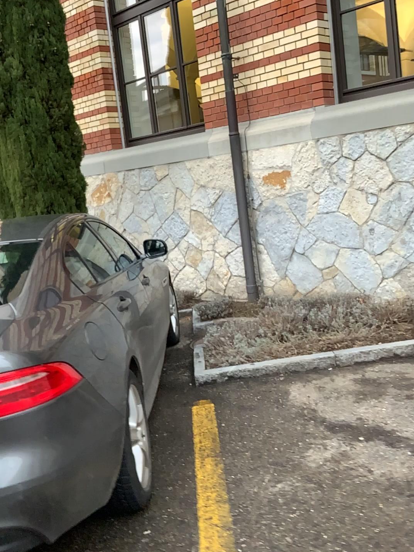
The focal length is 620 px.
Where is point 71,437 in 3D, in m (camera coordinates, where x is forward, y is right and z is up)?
(2.22, -0.48, -0.58)

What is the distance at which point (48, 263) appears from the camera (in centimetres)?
281

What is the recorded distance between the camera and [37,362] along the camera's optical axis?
235cm

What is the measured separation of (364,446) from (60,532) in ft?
5.02

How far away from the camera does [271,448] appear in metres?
3.28

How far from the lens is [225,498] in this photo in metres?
2.84

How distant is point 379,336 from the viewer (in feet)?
15.6

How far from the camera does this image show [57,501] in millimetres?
2206

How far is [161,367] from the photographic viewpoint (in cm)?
483

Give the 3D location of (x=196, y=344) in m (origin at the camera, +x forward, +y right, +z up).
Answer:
(4.82, -0.08, -0.53)

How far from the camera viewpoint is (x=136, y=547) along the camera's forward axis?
2553mm

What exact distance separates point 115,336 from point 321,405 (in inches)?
61.8

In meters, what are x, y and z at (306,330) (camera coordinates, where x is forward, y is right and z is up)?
(4.84, 0.77, -0.42)

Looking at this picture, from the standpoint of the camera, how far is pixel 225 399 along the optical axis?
13.5ft
